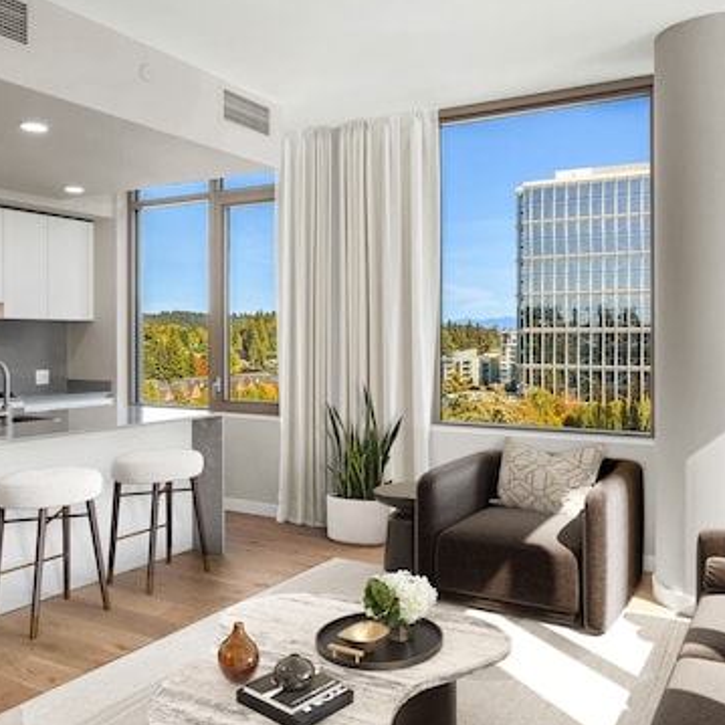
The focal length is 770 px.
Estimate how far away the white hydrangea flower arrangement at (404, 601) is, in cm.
240.4
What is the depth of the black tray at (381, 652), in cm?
237.9
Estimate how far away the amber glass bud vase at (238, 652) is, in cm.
218.9
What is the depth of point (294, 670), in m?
2.080
